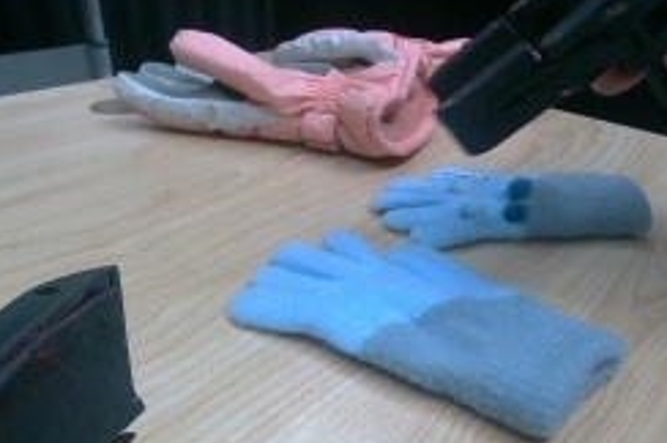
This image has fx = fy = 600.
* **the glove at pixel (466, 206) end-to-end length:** 135 millimeters.
